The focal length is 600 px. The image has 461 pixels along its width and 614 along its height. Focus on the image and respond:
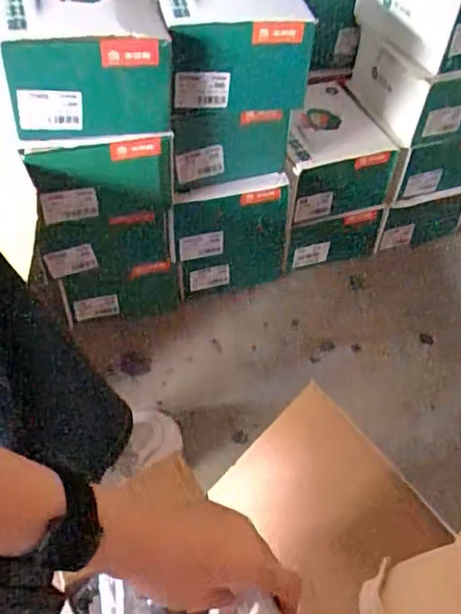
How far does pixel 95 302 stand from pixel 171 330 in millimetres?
119

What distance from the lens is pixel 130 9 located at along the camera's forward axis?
0.630m

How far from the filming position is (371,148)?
83.6 centimetres

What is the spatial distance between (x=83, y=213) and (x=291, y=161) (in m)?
0.280

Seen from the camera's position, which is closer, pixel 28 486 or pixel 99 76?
pixel 28 486

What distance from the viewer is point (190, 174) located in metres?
0.750

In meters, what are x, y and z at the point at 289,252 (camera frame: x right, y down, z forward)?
(0.089, -0.081, 0.900)

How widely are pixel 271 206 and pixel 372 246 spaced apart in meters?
0.241

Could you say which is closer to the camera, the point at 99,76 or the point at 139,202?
the point at 99,76

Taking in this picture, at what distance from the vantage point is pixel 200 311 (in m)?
0.891

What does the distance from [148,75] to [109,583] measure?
0.495 meters

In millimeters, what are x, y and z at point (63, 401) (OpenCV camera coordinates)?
(-150, 85, 538)

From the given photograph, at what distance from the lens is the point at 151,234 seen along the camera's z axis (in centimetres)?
77.6

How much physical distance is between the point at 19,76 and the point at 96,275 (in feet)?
0.920

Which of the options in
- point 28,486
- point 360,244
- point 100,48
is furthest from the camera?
point 360,244

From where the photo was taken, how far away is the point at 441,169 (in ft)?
3.042

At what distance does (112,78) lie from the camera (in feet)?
2.002

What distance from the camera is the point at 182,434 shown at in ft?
2.426

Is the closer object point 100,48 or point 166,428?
point 100,48

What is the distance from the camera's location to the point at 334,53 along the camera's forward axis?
945 millimetres

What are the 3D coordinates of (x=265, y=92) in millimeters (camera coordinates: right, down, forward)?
(41, -247, 699)

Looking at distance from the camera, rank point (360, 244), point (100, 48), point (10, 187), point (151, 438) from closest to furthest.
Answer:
1. point (100, 48)
2. point (151, 438)
3. point (10, 187)
4. point (360, 244)

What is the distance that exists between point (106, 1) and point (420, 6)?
42.0 cm
